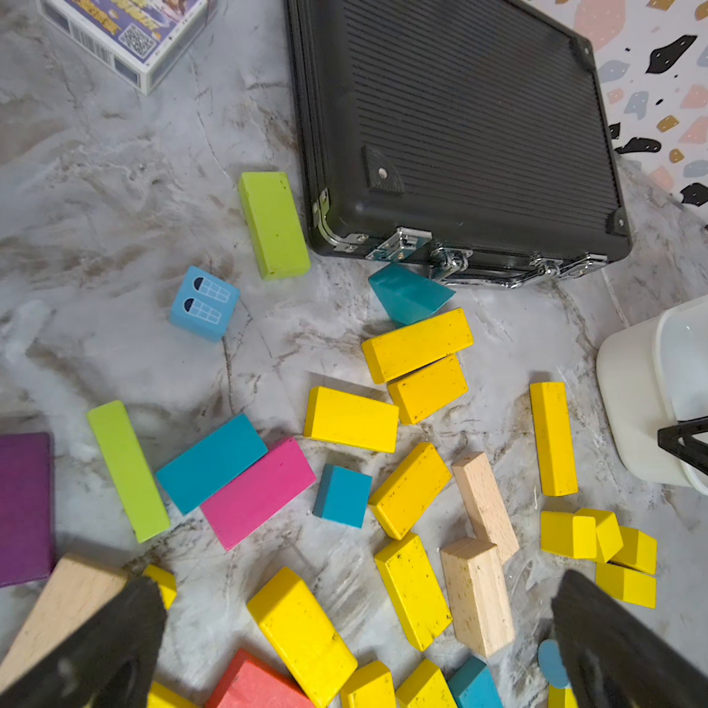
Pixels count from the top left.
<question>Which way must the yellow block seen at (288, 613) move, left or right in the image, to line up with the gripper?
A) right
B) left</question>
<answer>A</answer>
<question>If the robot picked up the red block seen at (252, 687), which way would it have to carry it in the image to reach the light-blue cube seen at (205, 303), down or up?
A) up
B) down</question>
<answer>A</answer>
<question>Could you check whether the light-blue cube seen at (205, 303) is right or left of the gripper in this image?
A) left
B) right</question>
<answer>A</answer>
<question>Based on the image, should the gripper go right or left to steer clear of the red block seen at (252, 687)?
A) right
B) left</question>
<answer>A</answer>
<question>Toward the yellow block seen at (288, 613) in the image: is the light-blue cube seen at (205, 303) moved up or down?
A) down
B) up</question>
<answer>A</answer>
